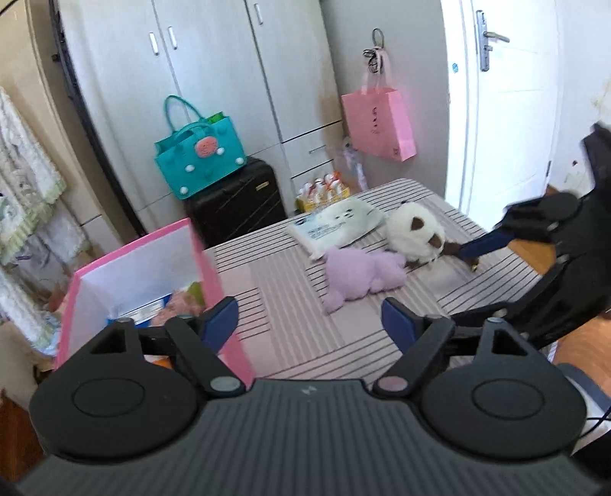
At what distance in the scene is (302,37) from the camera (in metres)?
1.002

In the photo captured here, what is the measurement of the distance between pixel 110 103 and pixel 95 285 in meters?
0.800

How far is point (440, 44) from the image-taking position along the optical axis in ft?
2.058

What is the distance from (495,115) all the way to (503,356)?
1.090m

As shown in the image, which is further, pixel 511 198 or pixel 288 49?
pixel 511 198

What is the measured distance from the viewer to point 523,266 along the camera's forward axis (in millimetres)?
320

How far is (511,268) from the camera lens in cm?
32.3

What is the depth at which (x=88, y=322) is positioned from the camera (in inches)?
11.49

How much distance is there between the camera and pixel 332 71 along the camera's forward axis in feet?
3.786

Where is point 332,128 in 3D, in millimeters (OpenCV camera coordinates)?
(121, -521, 1310)

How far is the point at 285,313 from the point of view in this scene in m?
0.348

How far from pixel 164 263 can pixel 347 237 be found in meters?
0.268

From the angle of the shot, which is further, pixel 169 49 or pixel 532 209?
pixel 169 49

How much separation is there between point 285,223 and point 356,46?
91.8 centimetres

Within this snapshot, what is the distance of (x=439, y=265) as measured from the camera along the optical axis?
0.360 meters

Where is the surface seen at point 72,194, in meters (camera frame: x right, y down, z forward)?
(-0.994, -0.177, 0.890)

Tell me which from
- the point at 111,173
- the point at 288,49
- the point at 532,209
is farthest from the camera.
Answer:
the point at 288,49

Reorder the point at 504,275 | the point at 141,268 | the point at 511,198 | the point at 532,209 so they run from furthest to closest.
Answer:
1. the point at 511,198
2. the point at 141,268
3. the point at 504,275
4. the point at 532,209

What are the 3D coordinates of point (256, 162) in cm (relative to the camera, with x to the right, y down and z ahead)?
(-19.1, -27.9, 104.3)

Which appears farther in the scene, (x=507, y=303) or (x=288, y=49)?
(x=288, y=49)

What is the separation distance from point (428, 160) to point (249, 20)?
34.48 inches

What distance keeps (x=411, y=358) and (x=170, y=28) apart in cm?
115.3

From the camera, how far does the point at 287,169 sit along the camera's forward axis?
130.6 centimetres
